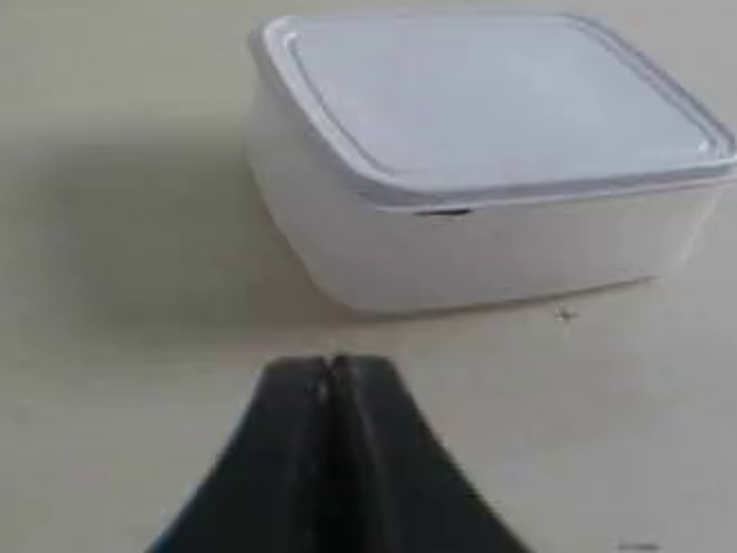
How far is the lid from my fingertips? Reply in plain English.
31.6cm in a straight line.

